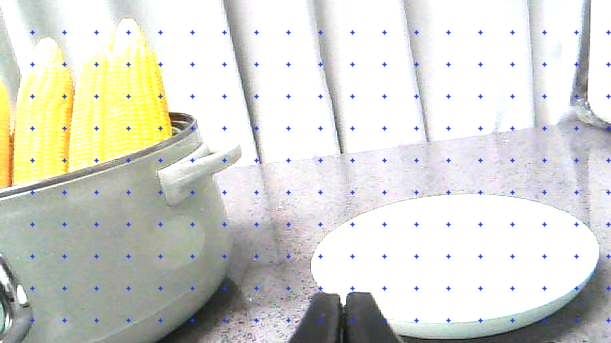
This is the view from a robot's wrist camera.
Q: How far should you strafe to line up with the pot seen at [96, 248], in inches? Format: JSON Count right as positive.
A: {"right_in": -5.5}
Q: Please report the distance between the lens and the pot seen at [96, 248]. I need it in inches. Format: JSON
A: {"value_in": 12.1}
